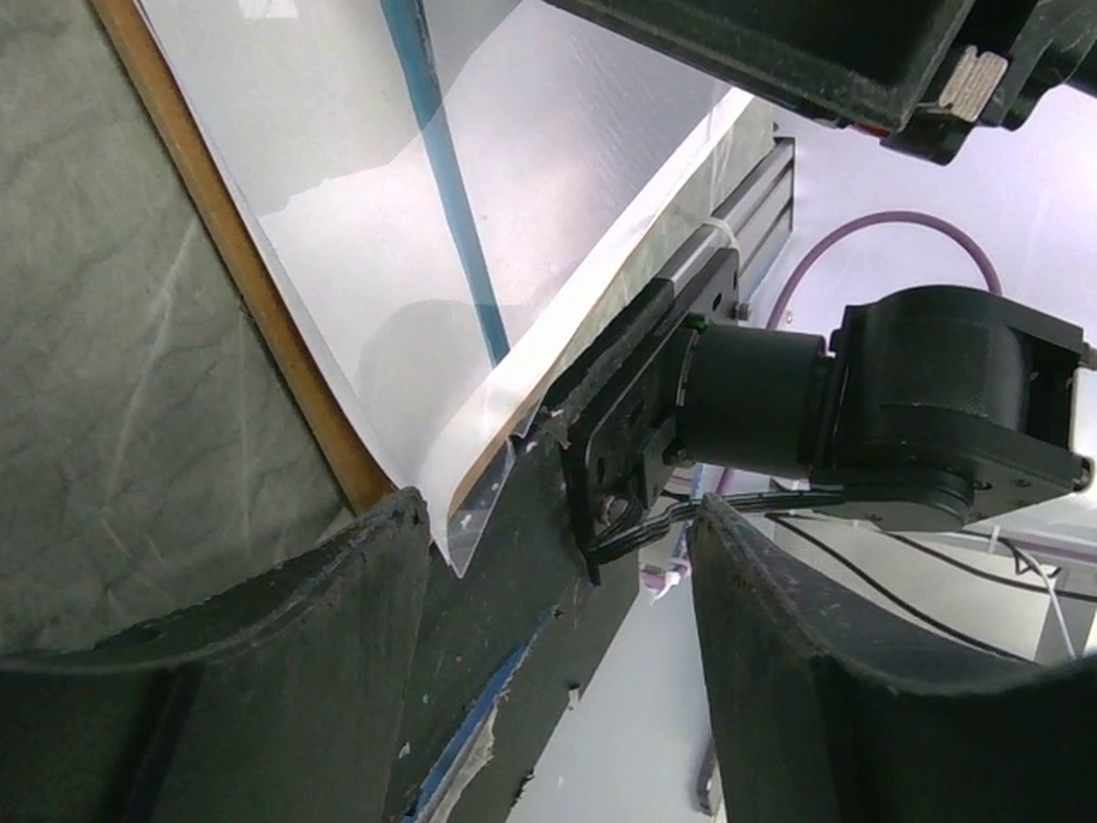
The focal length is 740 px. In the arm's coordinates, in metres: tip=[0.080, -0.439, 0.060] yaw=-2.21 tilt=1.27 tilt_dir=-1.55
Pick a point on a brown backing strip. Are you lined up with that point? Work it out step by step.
Brown backing strip: at (365, 484)
Going straight down, the gripper lands at: (382, 475)
Offset right in the image ~ -0.005 m
Offset up in the image ~ 0.000 m
Image right, in the arm's axes = (cos(yaw), sin(yaw)) = (cos(-2.21), sin(-2.21)) = (-0.597, -0.803)
Image up, in the arm's axes = (-sin(yaw), cos(yaw)) = (0.803, -0.597)
Move = offset right * image right + offset up * image up = -0.005 * (-0.597, -0.803) + 0.000 * (0.803, -0.597) = (0.003, 0.004) m
Target = tip + move = (0.080, -0.439) + (0.003, 0.004) = (0.083, -0.435) m
Length of the move = sqrt(0.003**2 + 0.004**2) = 0.005 m
Lined up (within 0.02 m)? 0.005 < 0.02, so yes
